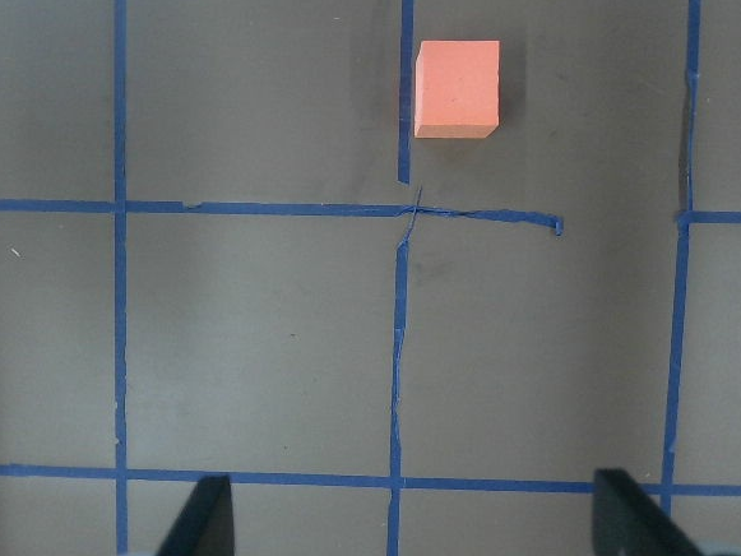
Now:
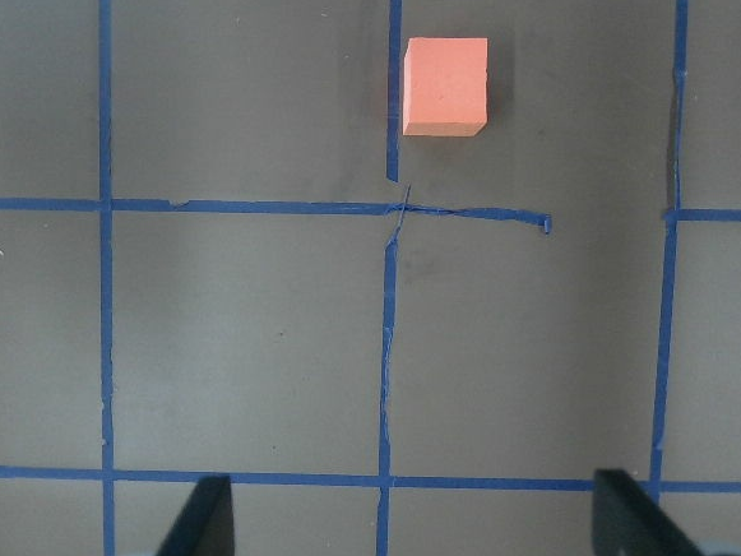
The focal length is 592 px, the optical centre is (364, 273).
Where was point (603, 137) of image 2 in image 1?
[615, 139]
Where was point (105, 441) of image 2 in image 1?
[118, 440]
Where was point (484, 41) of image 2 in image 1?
[495, 44]
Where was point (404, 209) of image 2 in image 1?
[416, 211]
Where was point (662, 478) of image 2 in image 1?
[674, 481]
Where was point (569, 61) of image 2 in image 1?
[581, 64]
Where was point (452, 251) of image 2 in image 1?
[463, 253]
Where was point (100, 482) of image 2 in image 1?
[113, 481]
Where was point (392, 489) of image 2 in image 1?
[402, 490]
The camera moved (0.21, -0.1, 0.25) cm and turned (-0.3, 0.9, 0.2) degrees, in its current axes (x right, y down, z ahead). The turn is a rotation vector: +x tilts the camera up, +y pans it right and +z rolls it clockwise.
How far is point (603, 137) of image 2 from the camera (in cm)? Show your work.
Same point in image 1: (615, 139)
Lens distortion: small
Without the rotation = (615, 139) rotated by (0.3, -0.9, -0.2) degrees = (604, 136)
Disparity in x = 604 - 603 = 1 px, too small to triangulate
Depth by eye: about 48.7 cm
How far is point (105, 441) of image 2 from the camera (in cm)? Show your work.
Same point in image 1: (118, 440)
Lens distortion: small
Without the rotation = (118, 440) rotated by (0.3, -0.9, -0.2) degrees = (108, 439)
Disparity in x = 108 - 105 = 3 px, too small to triangulate
Depth by eye: about 51.4 cm
